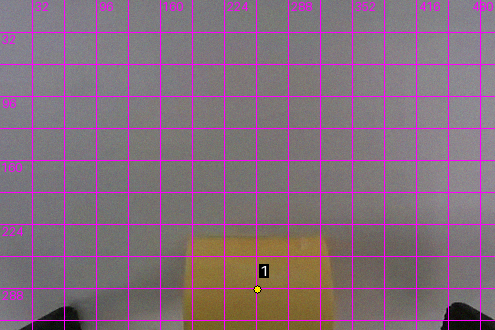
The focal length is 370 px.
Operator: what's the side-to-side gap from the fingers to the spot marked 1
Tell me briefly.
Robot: Roughly 0.001 metres to the left for the spot marked 1.
